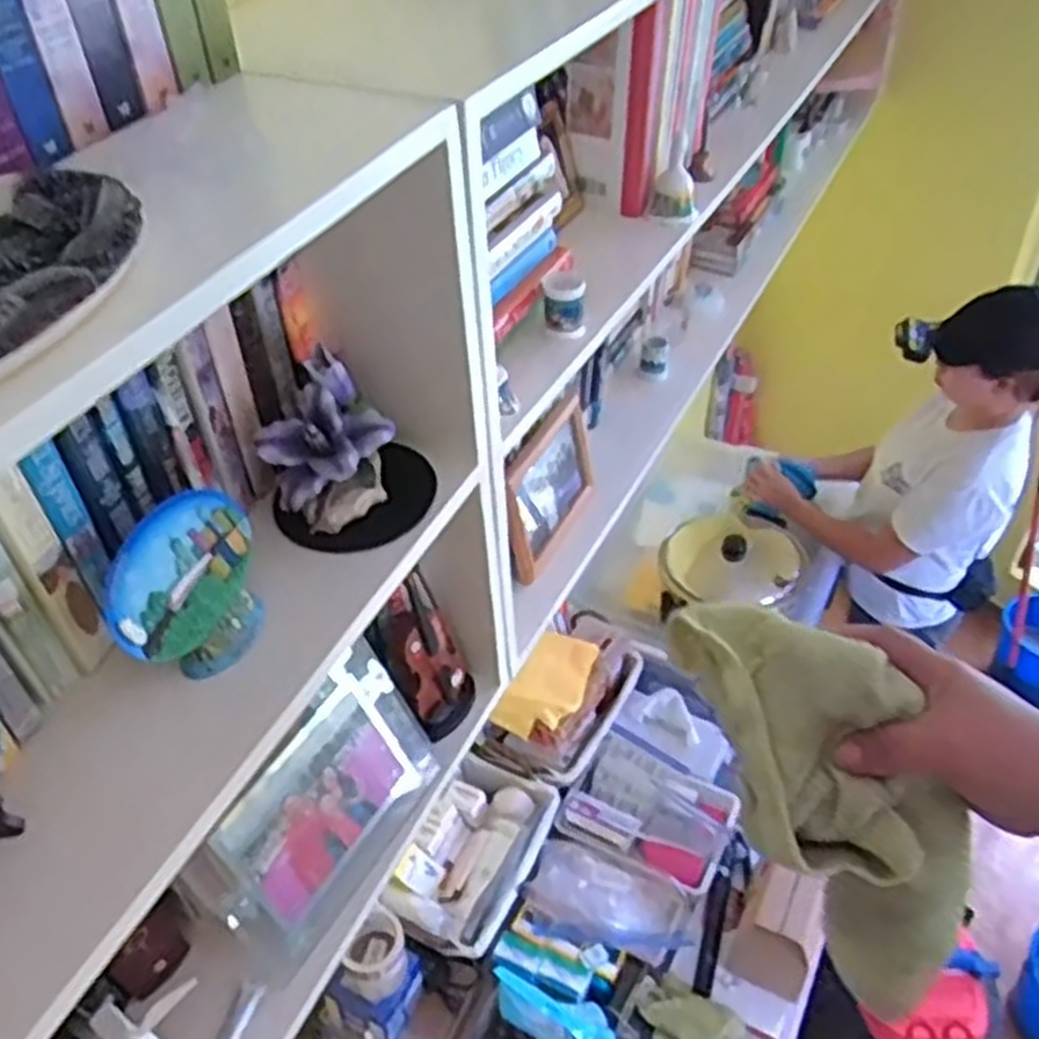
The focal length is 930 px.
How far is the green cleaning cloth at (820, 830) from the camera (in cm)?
44.7
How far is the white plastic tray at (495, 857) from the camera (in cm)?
161.7
